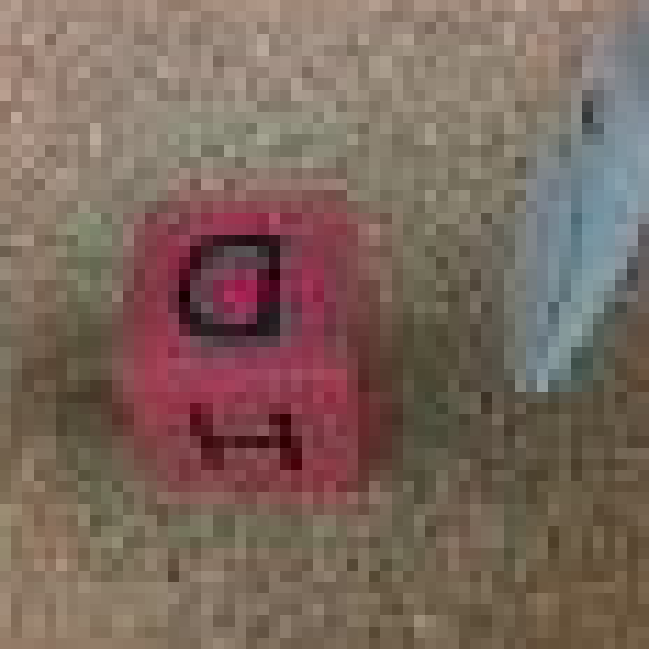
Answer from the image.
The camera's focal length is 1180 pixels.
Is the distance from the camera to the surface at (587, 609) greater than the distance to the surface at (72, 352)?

No.

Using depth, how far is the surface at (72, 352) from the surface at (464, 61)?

100 millimeters.

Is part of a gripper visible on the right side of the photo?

Yes, a grey gripper finger seems to reach in from the upper right.

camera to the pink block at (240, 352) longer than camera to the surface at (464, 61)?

No.

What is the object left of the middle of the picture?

A pinkish-red lettered cube

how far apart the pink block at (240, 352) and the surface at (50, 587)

54 millimeters.

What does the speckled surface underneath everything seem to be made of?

It looks like cork

